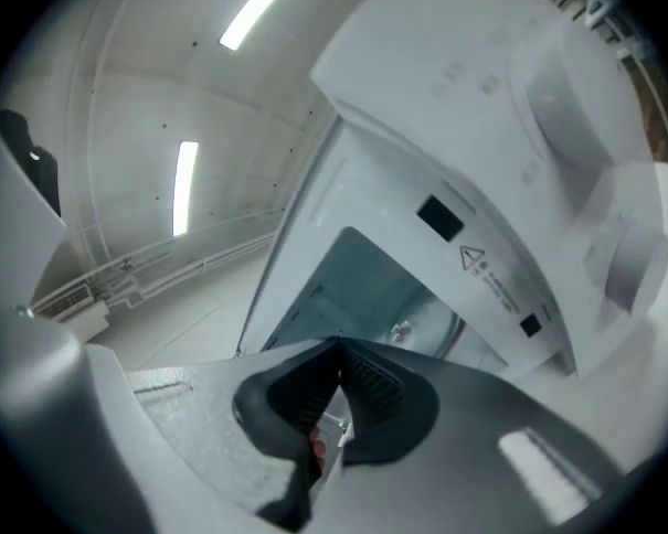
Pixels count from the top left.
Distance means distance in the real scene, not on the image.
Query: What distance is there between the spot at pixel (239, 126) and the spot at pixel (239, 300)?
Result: 9.0 feet
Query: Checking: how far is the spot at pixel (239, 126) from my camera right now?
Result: 5.9 feet
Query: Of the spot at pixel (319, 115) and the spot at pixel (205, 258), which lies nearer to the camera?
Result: the spot at pixel (205, 258)
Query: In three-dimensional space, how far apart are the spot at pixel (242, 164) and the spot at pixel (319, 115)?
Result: 6.4 feet
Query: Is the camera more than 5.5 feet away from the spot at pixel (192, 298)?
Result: yes
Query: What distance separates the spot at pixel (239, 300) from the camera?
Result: 8.4 feet
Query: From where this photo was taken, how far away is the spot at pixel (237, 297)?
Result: 8.5 feet
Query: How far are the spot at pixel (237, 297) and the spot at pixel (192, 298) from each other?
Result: 2.4 feet
